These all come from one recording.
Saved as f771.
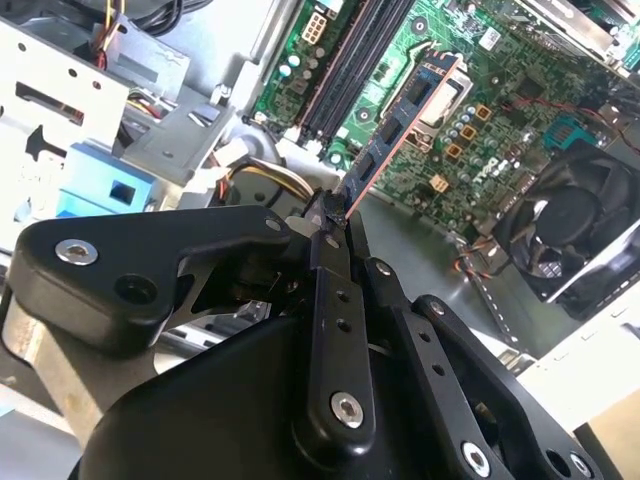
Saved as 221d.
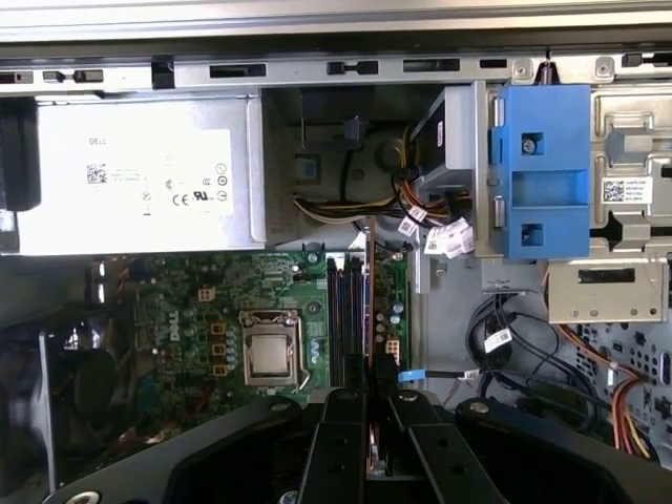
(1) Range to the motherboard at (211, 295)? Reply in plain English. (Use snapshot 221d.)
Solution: In camera coordinates, the motherboard at (211, 295) has a depth of 14.1 inches.
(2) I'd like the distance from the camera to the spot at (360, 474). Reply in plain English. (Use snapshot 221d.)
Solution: The distance from the camera to the spot at (360, 474) is 3.1 inches.
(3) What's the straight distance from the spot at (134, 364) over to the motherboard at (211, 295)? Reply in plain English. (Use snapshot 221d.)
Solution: The distance of the spot at (134, 364) from the motherboard at (211, 295) is about 3.2 inches.
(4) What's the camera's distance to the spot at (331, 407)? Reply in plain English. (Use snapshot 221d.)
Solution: The estimated depth of the spot at (331, 407) from the camera is 4.4 inches.
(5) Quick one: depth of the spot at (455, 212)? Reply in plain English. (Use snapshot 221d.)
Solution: Relative to the camera, the spot at (455, 212) sits at a depth of 13.1 inches.
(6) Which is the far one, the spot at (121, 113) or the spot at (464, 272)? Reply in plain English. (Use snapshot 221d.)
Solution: Out of the spot at (121, 113) and the spot at (464, 272), the one further from the camera is the spot at (464, 272).
